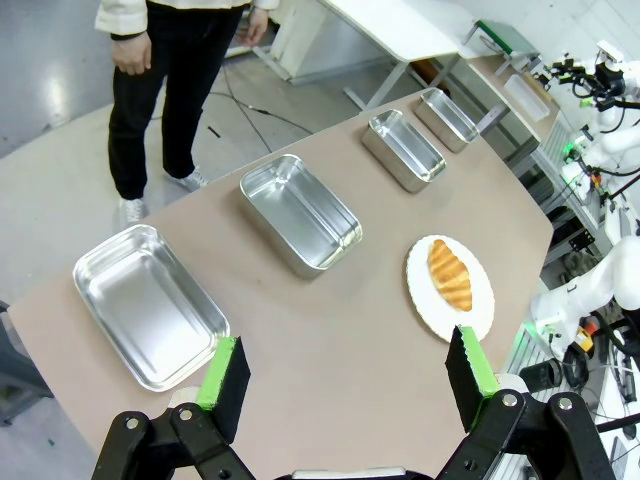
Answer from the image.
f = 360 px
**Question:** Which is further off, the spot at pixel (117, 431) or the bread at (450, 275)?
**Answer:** The bread at (450, 275) is further away.

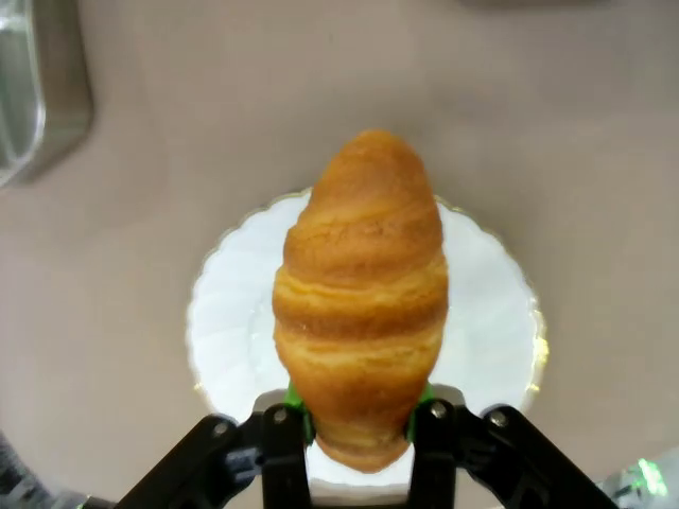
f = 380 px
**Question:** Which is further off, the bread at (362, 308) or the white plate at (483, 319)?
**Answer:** The white plate is further away.

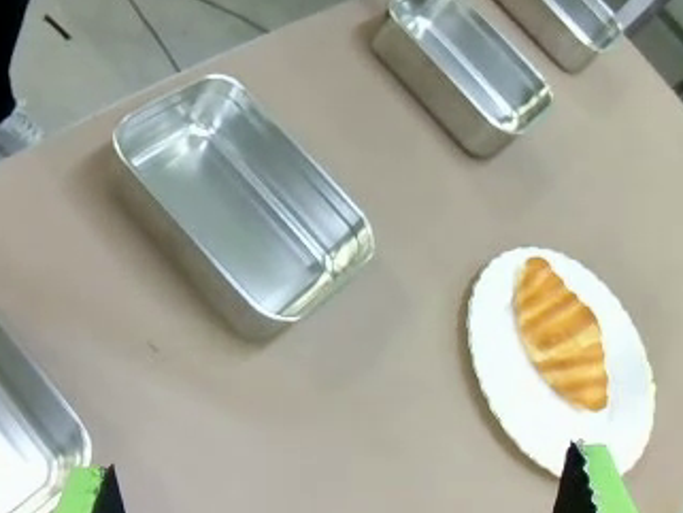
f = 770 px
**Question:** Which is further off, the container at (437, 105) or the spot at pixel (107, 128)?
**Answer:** The container at (437, 105) is further away.

